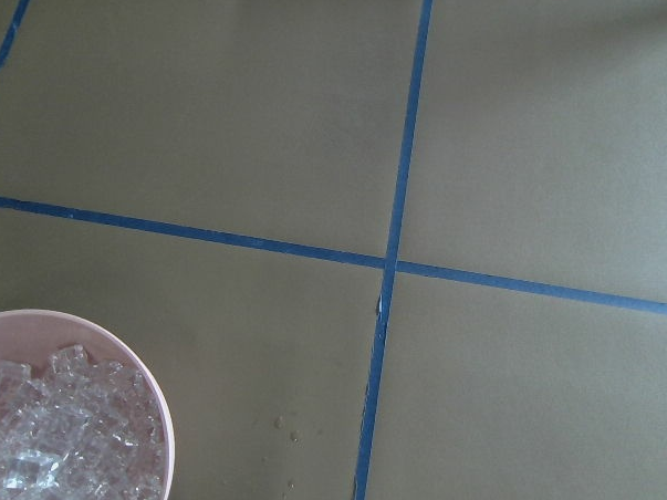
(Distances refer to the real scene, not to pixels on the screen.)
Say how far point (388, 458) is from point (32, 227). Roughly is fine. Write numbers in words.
thirty-seven centimetres
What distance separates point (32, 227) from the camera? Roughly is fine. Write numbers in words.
forty-six centimetres
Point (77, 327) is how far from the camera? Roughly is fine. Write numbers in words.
thirty-six centimetres
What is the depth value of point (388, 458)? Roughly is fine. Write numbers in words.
forty-two centimetres
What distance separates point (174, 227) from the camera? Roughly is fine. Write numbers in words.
forty-six centimetres
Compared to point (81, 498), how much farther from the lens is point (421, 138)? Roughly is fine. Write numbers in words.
thirteen centimetres
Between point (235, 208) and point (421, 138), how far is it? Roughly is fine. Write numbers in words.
nineteen centimetres
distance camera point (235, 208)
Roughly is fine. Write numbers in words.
forty-seven centimetres
